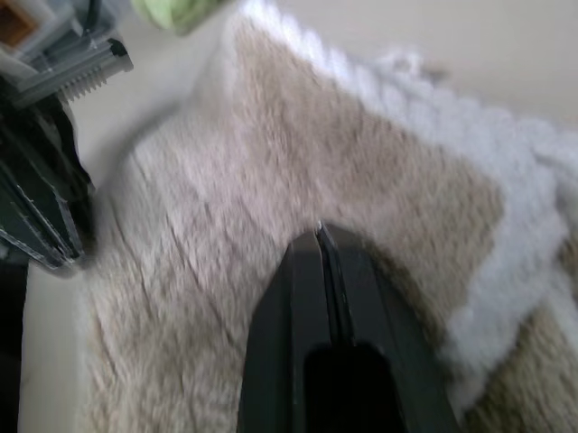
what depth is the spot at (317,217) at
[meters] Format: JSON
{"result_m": 0.094}

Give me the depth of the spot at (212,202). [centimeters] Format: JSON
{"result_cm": 10.9}

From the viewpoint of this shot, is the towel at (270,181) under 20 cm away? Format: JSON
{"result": true}

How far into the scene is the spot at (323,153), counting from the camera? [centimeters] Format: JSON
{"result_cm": 10.0}

